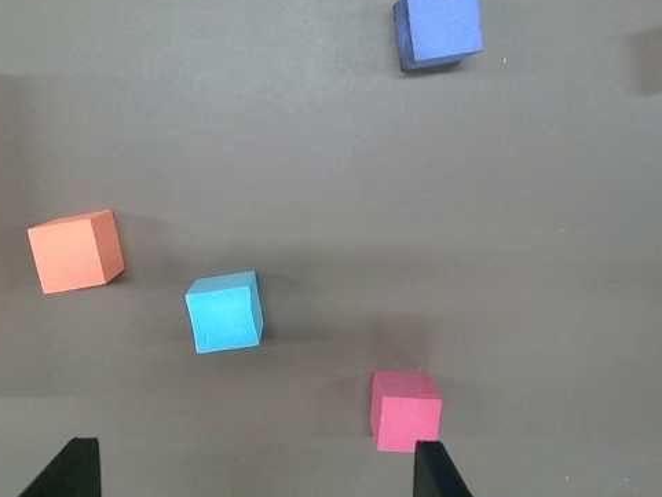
Should I advise someone starting from the block at (434, 17) to search to the right in the image for the orange cube at (76, 251)?
no
Which has less clearance from the photo's top edge, the block at (434, 17) or the orange cube at (76, 251)?
the block
Scanning the photo from top to bottom, which of the block at (434, 17) or the orange cube at (76, 251) would you reach first?
the block
Leave the leftmost of the two items and take the other. Which one gets taken, the orange cube at (76, 251) or the block at (434, 17)?
the block
